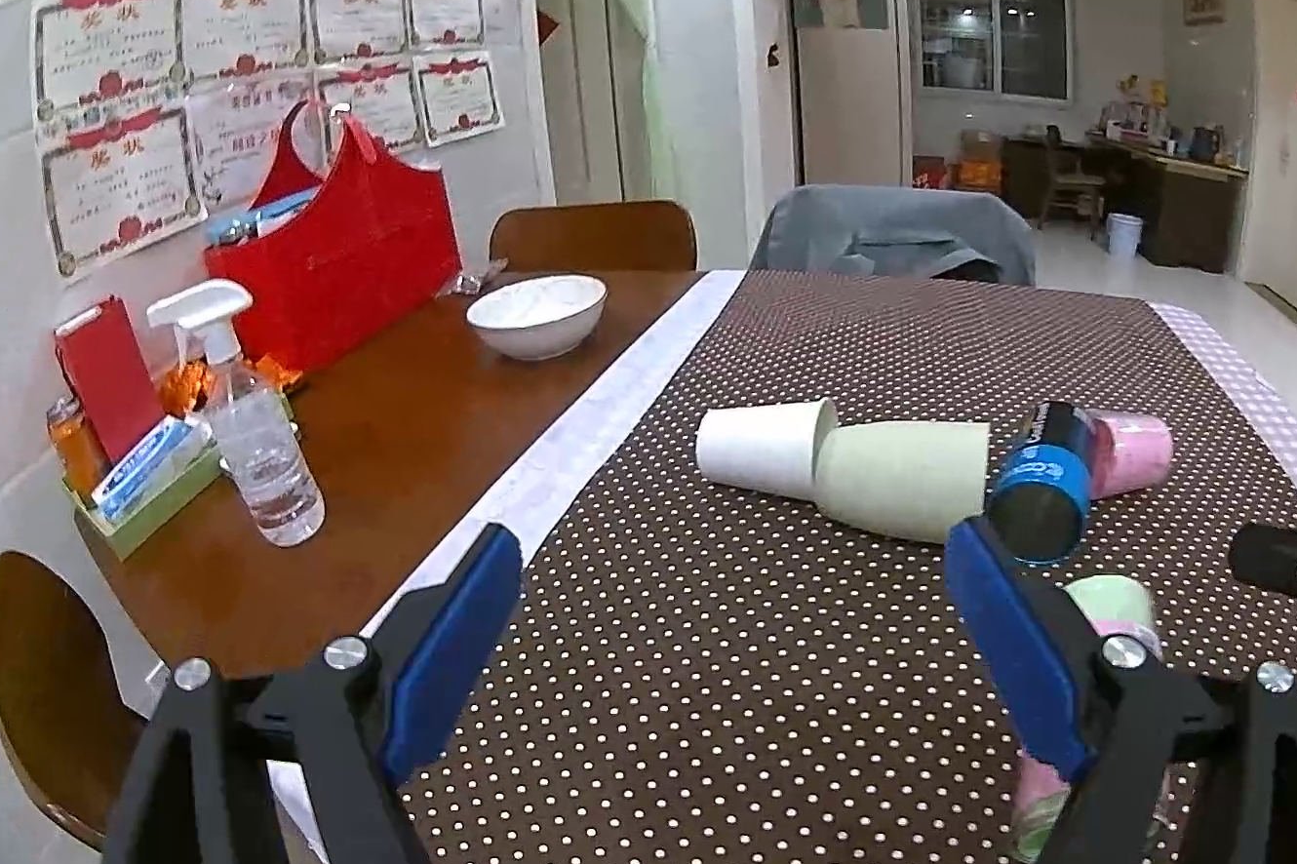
the red bag located at <371, 249> vs the spray bottle farther:
The red bag.
true width of the white cup:
6 centimetres.
